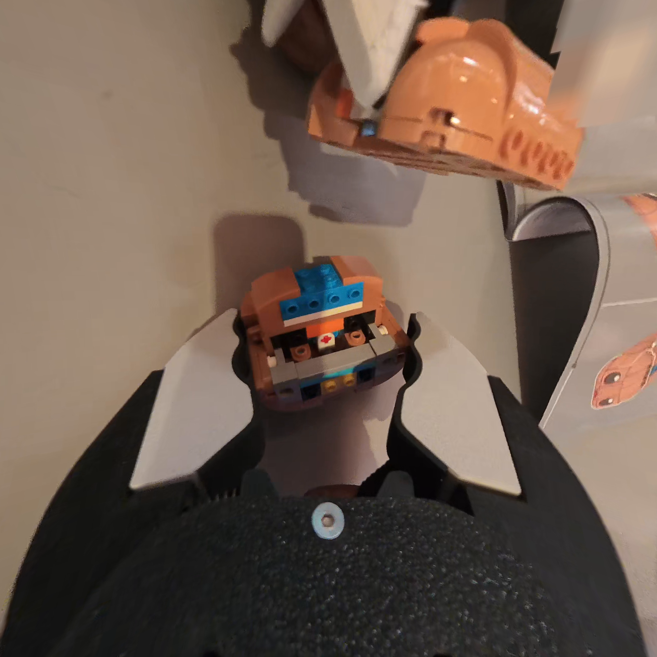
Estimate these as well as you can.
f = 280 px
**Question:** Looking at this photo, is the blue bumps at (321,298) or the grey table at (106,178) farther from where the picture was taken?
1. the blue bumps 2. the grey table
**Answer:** 2

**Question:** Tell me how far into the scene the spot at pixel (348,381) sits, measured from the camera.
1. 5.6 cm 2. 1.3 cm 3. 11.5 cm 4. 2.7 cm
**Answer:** 3

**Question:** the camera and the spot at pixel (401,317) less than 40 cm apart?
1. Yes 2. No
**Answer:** 1

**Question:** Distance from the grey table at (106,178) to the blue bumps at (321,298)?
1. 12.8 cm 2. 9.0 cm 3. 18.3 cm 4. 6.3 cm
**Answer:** 1

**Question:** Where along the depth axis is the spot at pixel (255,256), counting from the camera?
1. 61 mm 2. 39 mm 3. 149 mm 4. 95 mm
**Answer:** 3

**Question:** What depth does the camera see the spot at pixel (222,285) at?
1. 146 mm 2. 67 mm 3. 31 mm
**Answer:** 1

